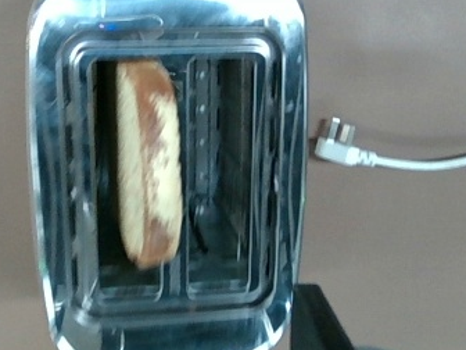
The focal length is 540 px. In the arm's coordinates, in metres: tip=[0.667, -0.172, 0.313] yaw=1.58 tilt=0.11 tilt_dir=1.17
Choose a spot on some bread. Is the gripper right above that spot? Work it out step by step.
Bread: pixel (150, 186)
Where the gripper would land: (128, 186)
Offset right in the picture ≈ 0.010 m
Offset up in the picture ≈ 0.005 m
Picture right, in the arm's axes = (cos(yaw), sin(yaw)) = (cos(1.58), sin(1.58)) = (-0.009, 1.000)
Picture up, in the arm's axes = (-sin(yaw), cos(yaw)) = (-1.000, -0.009)
Move = offset right × picture right + offset up × picture up = 0.010 × (-0.009, 1.000) + 0.005 × (-1.000, -0.009) = (-0.005, 0.010) m
Target = tip + move = (0.667, -0.172) + (-0.005, 0.010) = (0.662, -0.162) m
Length of the move = √((-0.005)² + 0.010²) = 0.011 m
Lined up (within 0.02 m)? 0.011 < 0.02, so yes
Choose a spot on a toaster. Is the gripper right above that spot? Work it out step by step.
Toaster: pixel (212, 13)
Where the gripper would land: (128, 186)
Offset right in the picture ≈ 0.047 m
Offset up in the picture ≈ 0.085 m
Picture right, in the arm's axes = (cos(yaw), sin(yaw)) = (cos(1.58), sin(1.58)) = (-0.009, 1.000)
Picture up, in the arm's axes = (-sin(yaw), cos(yaw)) = (-1.000, -0.009)
Move = offset right × picture right + offset up × picture up = 0.047 × (-0.009, 1.000) + 0.085 × (-1.000, -0.009) = (-0.085, 0.046) m
Target = tip + move = (0.667, -0.172) + (-0.085, 0.046) = (0.582, -0.126) m
Length of the move = √((-0.085)² + 0.046²) = 0.097 m
Lined up (within 0.02 m)? 0.097 ≥ 0.02, so no
